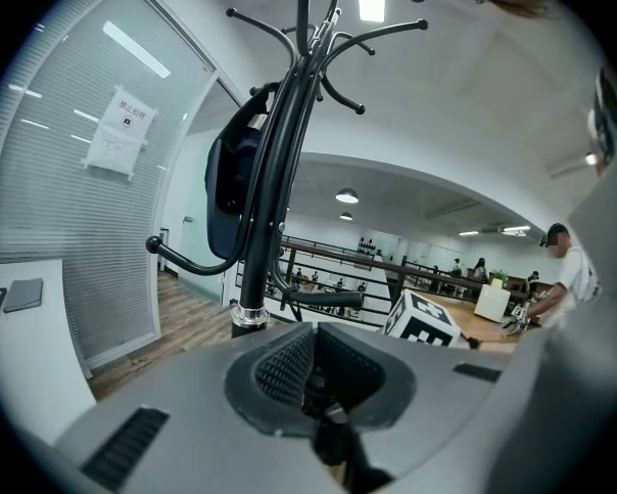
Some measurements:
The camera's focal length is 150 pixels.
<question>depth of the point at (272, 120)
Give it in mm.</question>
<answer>164 millimetres from the camera.</answer>
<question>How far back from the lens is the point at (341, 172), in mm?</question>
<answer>The point at (341, 172) sits about 2921 millimetres away.</answer>
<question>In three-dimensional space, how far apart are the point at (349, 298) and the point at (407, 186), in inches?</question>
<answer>Around 140.5 inches, point to point.</answer>
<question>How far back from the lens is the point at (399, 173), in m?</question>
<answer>About 1.603 metres.</answer>
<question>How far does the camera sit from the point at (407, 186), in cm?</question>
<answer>Depth: 275.5 centimetres.</answer>
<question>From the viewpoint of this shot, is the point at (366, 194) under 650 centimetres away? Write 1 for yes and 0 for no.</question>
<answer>1</answer>
